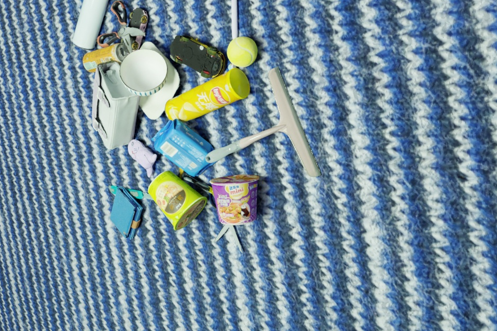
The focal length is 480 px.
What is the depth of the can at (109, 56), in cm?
133.9
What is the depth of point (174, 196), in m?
1.154
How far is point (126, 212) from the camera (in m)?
1.389
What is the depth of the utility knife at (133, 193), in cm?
139.2
